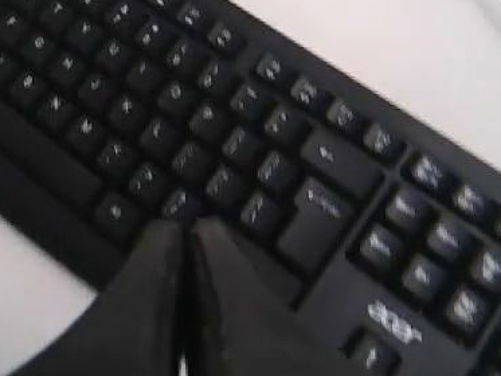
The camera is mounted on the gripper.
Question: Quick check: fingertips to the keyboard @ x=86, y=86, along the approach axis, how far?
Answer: Roughly 19.9 centimetres.

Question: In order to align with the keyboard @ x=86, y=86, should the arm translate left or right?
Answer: Left.

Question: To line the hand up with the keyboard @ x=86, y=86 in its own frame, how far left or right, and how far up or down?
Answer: 4.1 centimetres to the left, then 2.3 centimetres down.

